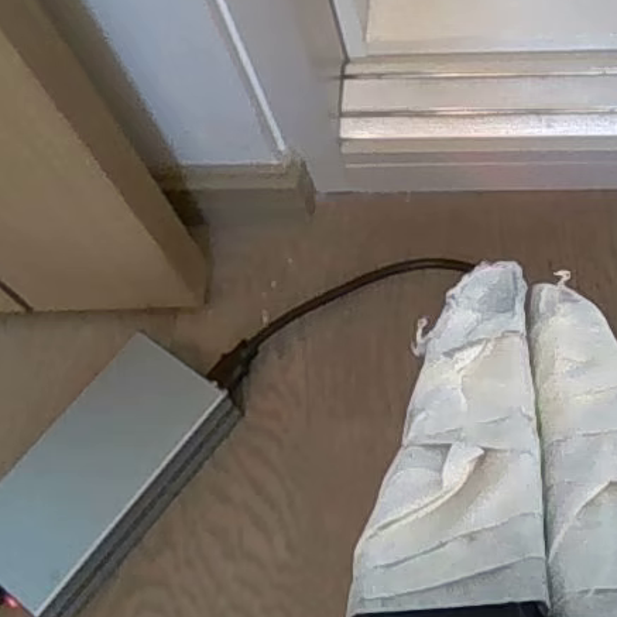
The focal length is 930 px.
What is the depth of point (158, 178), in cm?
79.6
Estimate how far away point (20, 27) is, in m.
0.50
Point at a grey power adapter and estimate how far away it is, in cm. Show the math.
Position in the image: (81, 497)
Edges: (2, 588), (193, 373)
Apparent span = √((193 − 2)² + (588 − 373)²) = 288 px
Actual span ≈ 20.5 cm
Distance from the camera = focal length × actual span / apparent span = 930 × 20.5 / 288 = 66.2 cm
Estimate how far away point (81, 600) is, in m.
0.69
